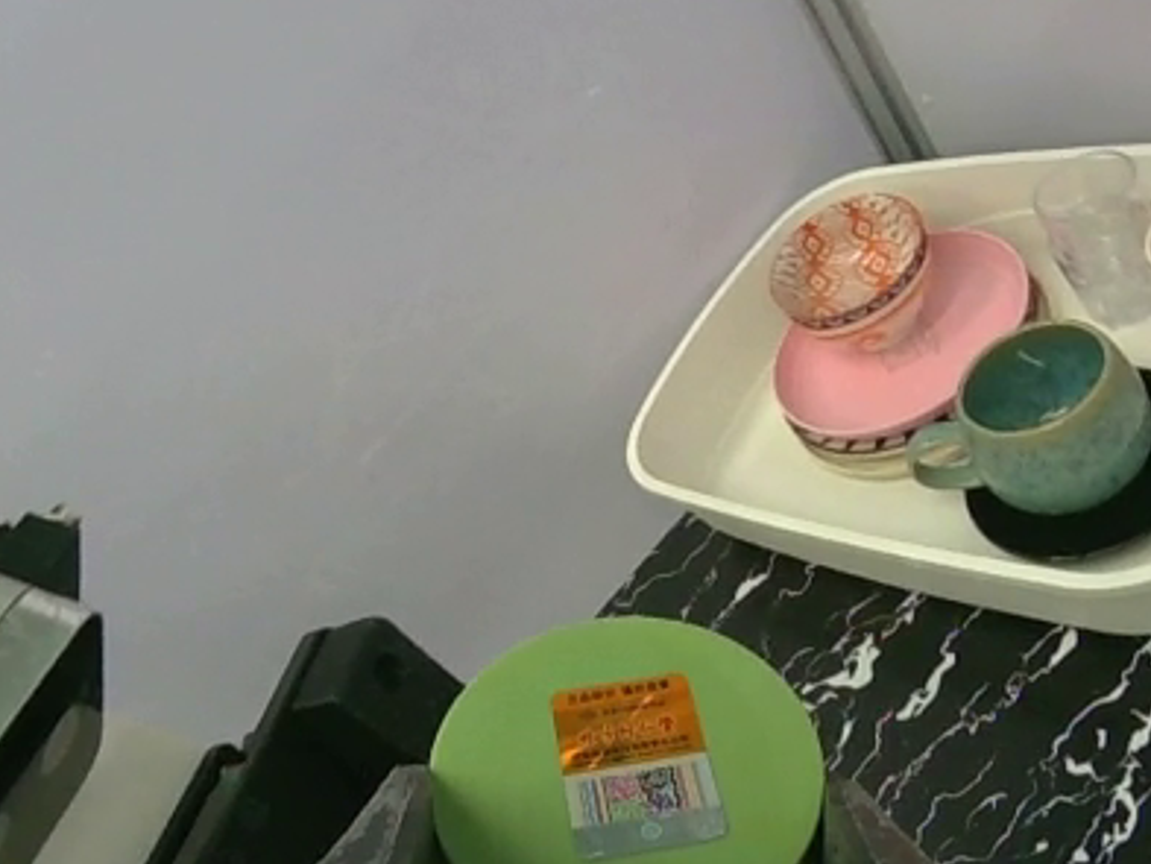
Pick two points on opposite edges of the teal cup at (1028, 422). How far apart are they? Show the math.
Physical span: about 10.5 cm
Edge pixels: (970, 373), (1113, 494)
Span in the image = sqrt((1113 - 970)^2 + (494 - 373)^2) = 187 px
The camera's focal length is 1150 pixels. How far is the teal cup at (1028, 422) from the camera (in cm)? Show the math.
Distance from the camera = focal length * physical span / span in the image = 1150 * 10.5 / 187 = 64.6 cm
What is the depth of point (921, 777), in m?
0.64
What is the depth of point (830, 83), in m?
0.90
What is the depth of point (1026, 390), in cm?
65.6
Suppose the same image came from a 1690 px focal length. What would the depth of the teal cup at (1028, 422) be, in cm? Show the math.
Distance from the camera = focal length * physical span / span in the image = 1690 * 10.5 / 187 = 94.9 cm
